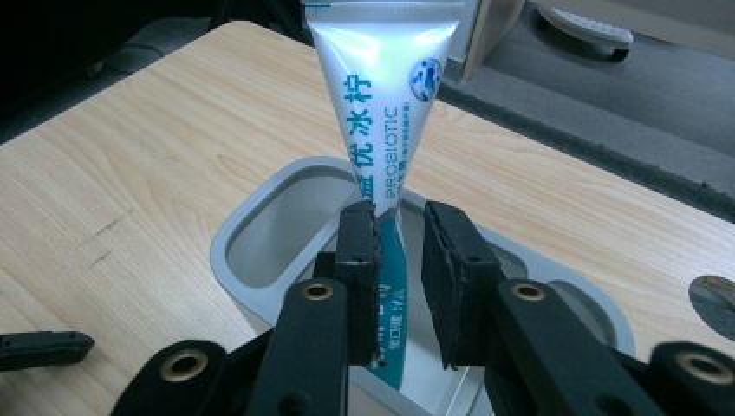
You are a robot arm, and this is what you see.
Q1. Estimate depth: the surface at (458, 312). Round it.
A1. ~3 in

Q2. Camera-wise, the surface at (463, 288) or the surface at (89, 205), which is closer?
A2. The surface at (463, 288)

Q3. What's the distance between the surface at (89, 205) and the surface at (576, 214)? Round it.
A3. ~15 in

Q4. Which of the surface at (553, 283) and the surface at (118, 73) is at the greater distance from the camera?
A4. The surface at (118, 73)

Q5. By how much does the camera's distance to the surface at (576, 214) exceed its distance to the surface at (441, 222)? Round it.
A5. ~8 in

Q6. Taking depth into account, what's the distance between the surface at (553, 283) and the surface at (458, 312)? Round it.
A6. ~3 in

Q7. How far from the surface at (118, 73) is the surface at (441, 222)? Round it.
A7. ~65 in

